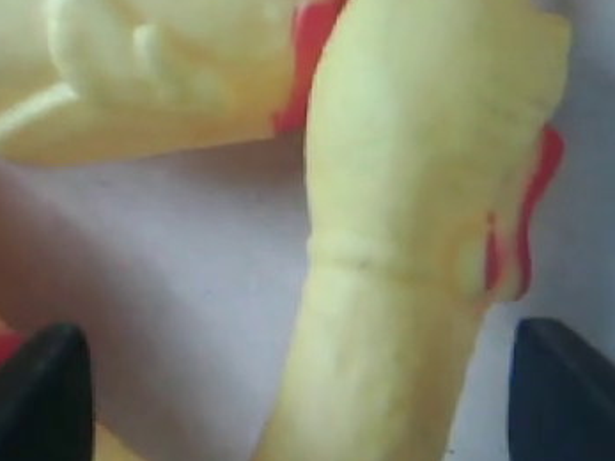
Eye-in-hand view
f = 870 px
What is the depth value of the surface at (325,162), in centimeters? 13.1
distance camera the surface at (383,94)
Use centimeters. 12.7
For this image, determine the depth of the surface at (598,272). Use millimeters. 168
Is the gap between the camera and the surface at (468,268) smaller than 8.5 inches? Yep.
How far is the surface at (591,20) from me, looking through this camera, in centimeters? 16.8
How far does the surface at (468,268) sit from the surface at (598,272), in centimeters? 4.5
